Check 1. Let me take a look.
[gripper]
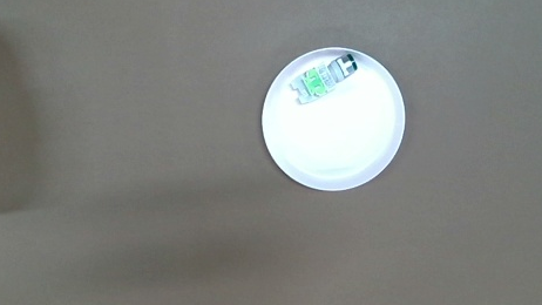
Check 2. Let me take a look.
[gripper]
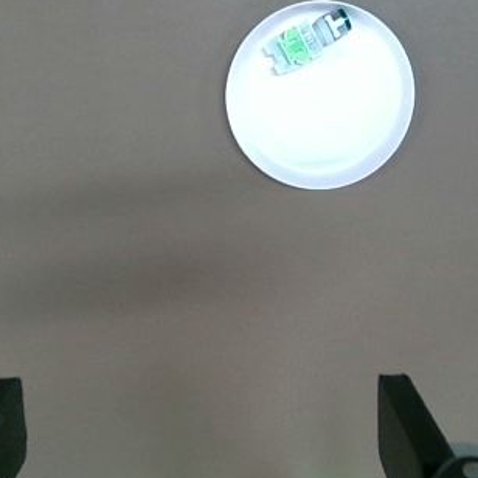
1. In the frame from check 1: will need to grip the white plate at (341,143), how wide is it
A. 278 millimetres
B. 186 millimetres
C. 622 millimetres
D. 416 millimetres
B.
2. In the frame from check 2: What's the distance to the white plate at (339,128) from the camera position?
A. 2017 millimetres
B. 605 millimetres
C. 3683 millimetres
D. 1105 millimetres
B.
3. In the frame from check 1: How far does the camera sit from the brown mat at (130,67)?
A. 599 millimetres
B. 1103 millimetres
A.
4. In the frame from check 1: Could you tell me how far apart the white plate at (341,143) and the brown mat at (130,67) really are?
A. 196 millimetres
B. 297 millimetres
B.
